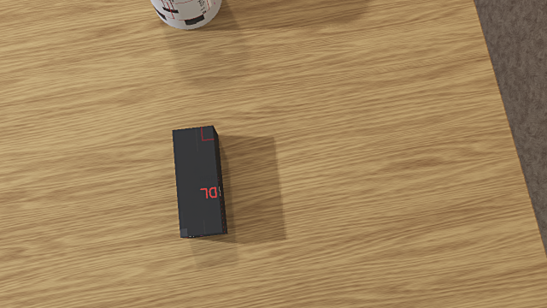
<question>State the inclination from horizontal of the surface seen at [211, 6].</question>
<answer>90°.</answer>
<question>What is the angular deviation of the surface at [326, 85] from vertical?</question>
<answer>90°.</answer>
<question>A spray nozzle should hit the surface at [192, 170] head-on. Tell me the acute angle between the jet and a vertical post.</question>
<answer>0°.</answer>
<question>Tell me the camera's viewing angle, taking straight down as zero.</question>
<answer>11°.</answer>
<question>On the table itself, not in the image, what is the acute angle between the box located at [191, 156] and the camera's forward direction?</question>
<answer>6°.</answer>
